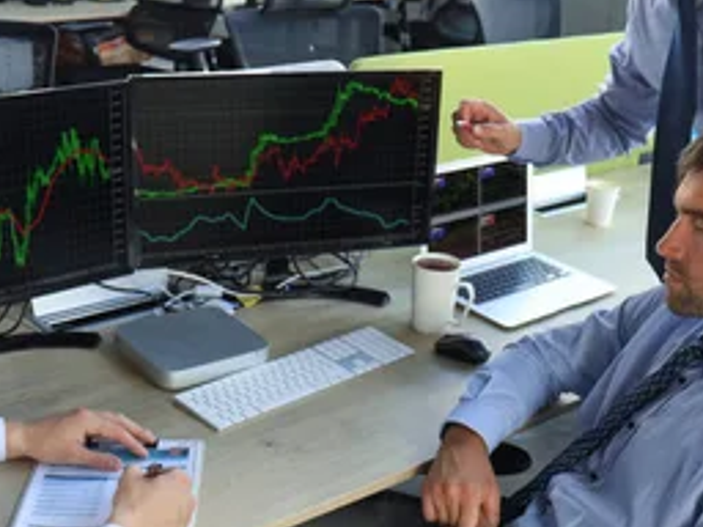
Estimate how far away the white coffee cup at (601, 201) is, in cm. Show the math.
Edges: (603, 180), (603, 229)
Actual size ≈ 12.1 cm
Apparent size = 229 − 180 = 49 px
Focal length ≈ 1100 px
Depth = focal length × actual size / apparent size = 1100 × 12.1 / 49 = 271.6 cm
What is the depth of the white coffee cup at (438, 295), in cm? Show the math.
Edges: (436, 252), (436, 337)
Actual size ≈ 16.2 cm
Apparent size = 337 − 252 = 85 px
Depth = focal length × actual size / apparent size = 1100 × 16.2 / 85 = 209.6 cm
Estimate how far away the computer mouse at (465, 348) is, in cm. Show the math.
Edges: (436, 340), (490, 356)
Actual size ≈ 10.4 cm
Apparent size = √((490 − 436)² + (356 − 340)²) = 56 px
Depth = focal length × actual size / apparent size = 1100 × 10.4 / 56 = 204.3 cm
